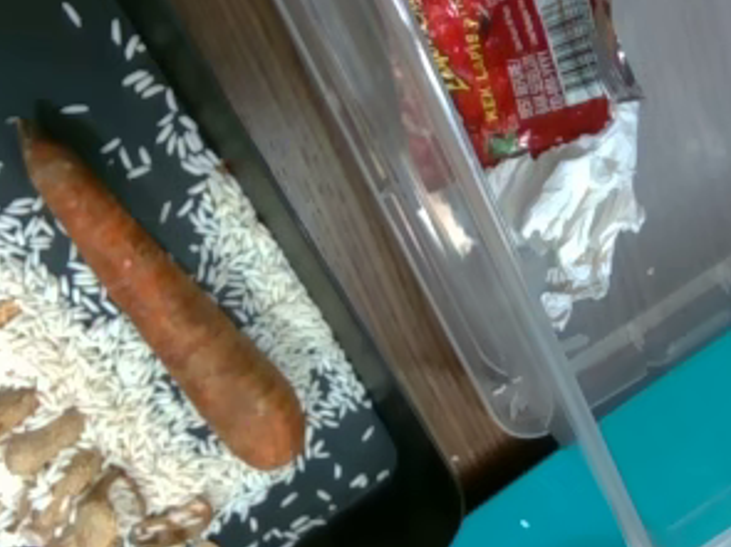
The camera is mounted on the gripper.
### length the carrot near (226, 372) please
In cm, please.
12.4 cm

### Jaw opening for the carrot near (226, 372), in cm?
2.1 cm

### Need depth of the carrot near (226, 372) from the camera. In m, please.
0.244 m

